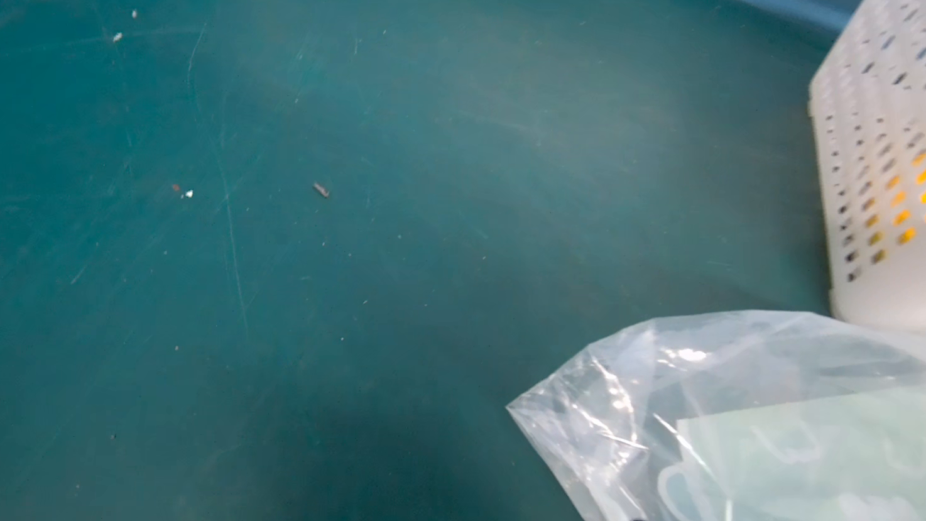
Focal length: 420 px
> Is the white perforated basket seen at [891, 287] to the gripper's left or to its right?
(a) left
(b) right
b
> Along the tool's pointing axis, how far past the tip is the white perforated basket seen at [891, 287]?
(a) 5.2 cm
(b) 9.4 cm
b
